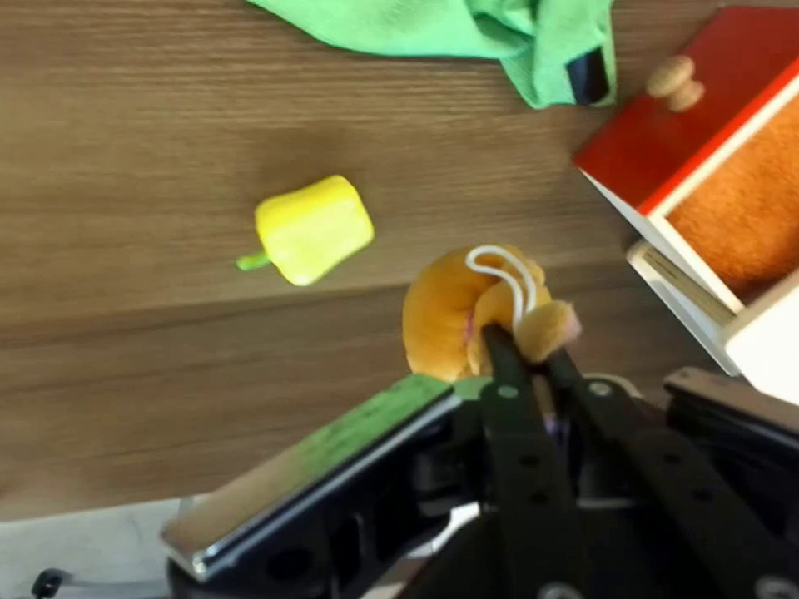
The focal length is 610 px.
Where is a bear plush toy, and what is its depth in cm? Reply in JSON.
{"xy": [434, 311], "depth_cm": 18.9}
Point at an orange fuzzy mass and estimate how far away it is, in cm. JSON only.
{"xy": [785, 183], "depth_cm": 31.2}
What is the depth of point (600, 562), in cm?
8.3
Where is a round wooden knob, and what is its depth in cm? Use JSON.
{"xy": [672, 79], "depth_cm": 30.2}
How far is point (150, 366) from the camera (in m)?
0.40
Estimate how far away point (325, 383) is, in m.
0.42
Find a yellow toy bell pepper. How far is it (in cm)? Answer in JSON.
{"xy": [314, 229], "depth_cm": 32.6}
